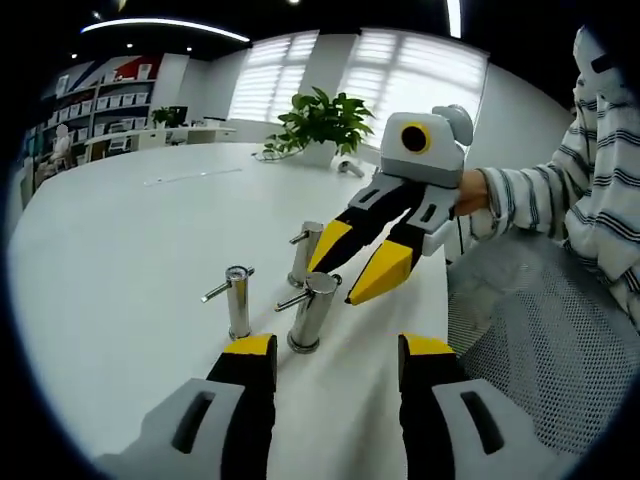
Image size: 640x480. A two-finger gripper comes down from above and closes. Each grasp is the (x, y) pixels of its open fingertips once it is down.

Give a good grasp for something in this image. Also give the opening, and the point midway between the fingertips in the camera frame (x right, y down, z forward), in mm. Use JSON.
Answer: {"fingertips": [[292, 292], [332, 339]], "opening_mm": 47, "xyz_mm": [-16, 48, 138]}

